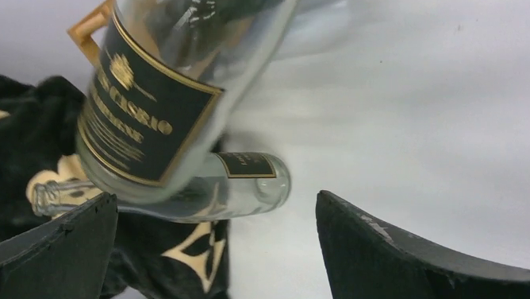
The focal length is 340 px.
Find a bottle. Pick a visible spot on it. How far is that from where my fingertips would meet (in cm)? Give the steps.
Where the fingertips would meet: at (215, 199), depth ~ 14.9 cm
Bottle: at (196, 23), depth ~ 14.9 cm
Ahead = object depth - fingertip depth = 14.9 - 14.9 = 0.0 cm
Right of the fingertips ~ -0.8 cm
Down from the fingertips ~ -7.6 cm
Total distance = sqrt(ahead**2 + right**2 + down**2) = sqrt(0.0**2 + (-0.8)**2 + (-7.6)**2) = 7.6 cm
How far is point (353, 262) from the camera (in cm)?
10.8
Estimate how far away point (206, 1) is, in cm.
14.6
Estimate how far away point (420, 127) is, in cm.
33.0
